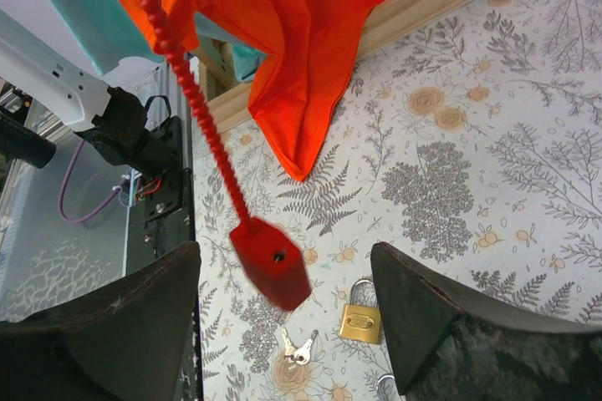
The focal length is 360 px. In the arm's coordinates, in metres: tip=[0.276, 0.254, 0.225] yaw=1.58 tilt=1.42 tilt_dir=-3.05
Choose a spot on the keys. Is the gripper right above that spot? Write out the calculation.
Keys: at (303, 355)
Where the gripper would land: (285, 249)
Offset right in the image ≈ -0.100 m (measured parallel to the ground, though from here the point appears right of the landing spot)
Offset up in the image ≈ -0.009 m
Image right, in the arm's axes = (cos(yaw), sin(yaw)) = (cos(1.58), sin(1.58)) = (-0.009, 1.000)
Image up, in the arm's axes = (-sin(yaw), cos(yaw)) = (-1.000, -0.009)
Move = offset right · image right + offset up · image up = -0.100 · (-0.009, 1.000) + (-0.009) · (-1.000, -0.009) = (0.010, -0.100) m
Target = tip + move = (0.276, 0.254) + (0.010, -0.100) = (0.286, 0.154) m
Distance to move = √(0.010² + (-0.100)²) = 0.100 m
Lined up (within 0.02 m)? 0.100 ≥ 0.02, so no
